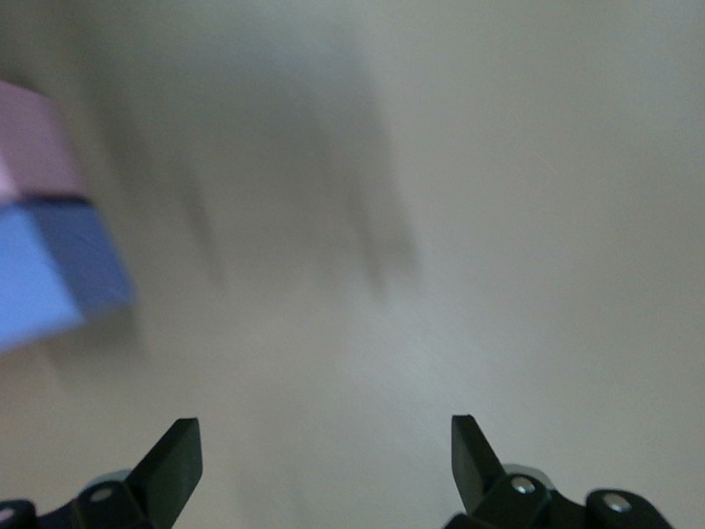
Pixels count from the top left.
<question>How far does the camera sit from point <646, 278>?</question>
<answer>10.5 inches or so.</answer>
<question>Not the pixel distance, the real one: how far is point <425, 423> from point <78, 45>?</question>
<answer>Looks like 12.3 inches.</answer>
<question>Work out how far point <458, 170> is from the camera's viewpoint.</question>
<answer>Its depth is about 10.1 inches.</answer>
<question>Less than 6.3 inches between the lens and point <78, 45>?</question>
<answer>no</answer>
<question>In three-dimensional space, how far apart are point <646, 278> and point <458, 170>?</question>
<answer>About 5.4 inches, straight-line.</answer>
<question>distance camera point <229, 351></question>
<answer>It's 10.7 inches away.</answer>
<question>What is the Euclidean distance between point <343, 208> and point <229, 351>?</question>
<answer>Somewhere around 4.5 inches.</answer>
